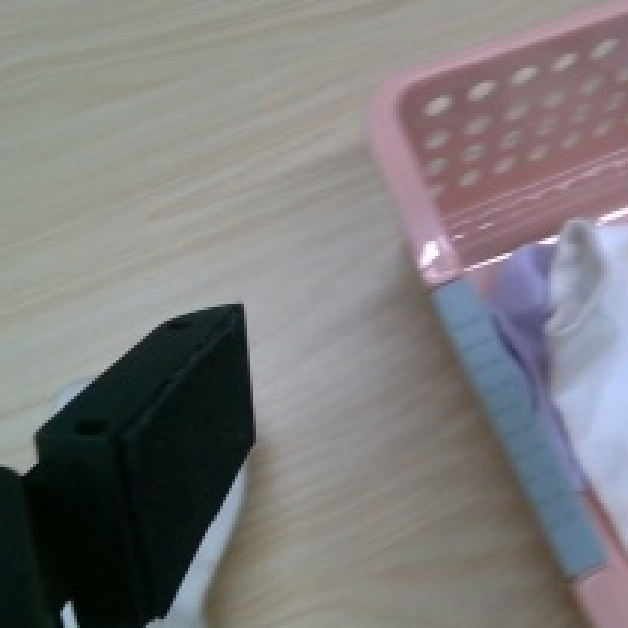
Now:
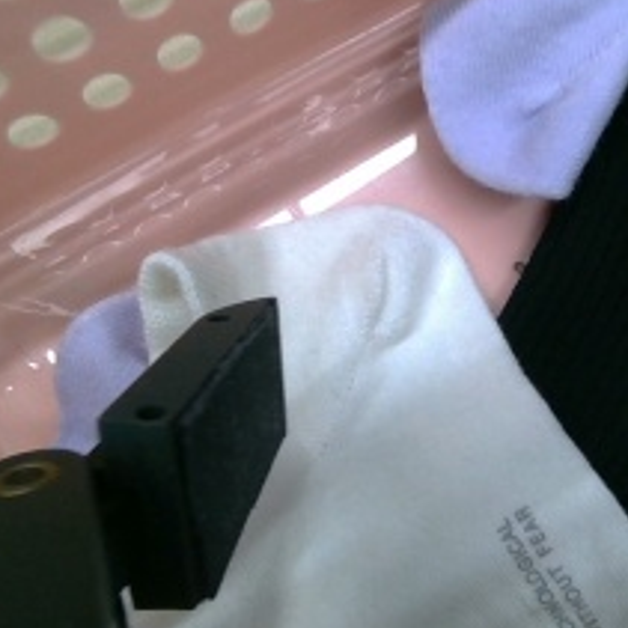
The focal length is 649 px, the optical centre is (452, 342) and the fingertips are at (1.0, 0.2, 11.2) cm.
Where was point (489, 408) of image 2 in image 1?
out of view
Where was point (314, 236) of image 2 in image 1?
[614, 232]
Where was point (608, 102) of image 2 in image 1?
out of view
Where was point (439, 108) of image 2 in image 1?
out of view
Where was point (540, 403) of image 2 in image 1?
out of view
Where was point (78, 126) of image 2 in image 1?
[520, 166]
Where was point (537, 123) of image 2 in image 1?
out of view
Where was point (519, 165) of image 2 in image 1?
out of view
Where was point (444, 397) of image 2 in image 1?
out of view
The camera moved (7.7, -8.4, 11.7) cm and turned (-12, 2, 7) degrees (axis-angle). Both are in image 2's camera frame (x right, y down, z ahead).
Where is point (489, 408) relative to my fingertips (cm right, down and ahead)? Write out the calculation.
Match in image 1: out of view, so can't triangulate
Estimated depth ≈ 11.7 cm
Right of the camera = (x − centre x) × depth / focal length = (489 − 452) × 11.7 / 649 = 0.7 cm
Down from the camera = (y − centre y) × depth / focal length = (408 − 342) × 11.7 / 649 = 1.2 cm
From the fingertips = (right, down, depth) − fingertips = (0.7, 1.2, 11.7) − (1.0, 0.2, 11.2) = (-0.3, 1.0, 0.5) cm
Would the fingertips close on that exact spot? maybe
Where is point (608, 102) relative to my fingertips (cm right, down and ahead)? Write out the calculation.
Match in image 1: out of view, so can't triangulate
Estimated depth ≈ 12.6 cm
Right of the camera = (x − centre x) × depth / focal length = (608 − 452) × 12.6 / 649 = 3.0 cm
Down from the camera = (y − centre y) × depth / focal length = (102 − 342) × 12.6 / 649 = -4.7 cm
From the fingertips = (right, down, depth) − fingertips = (3.0, -4.7, 12.6) − (1.0, 0.2, 11.2) = (2.0, -4.9, 1.4) cm
Would the fingertips close on that exact spot? no
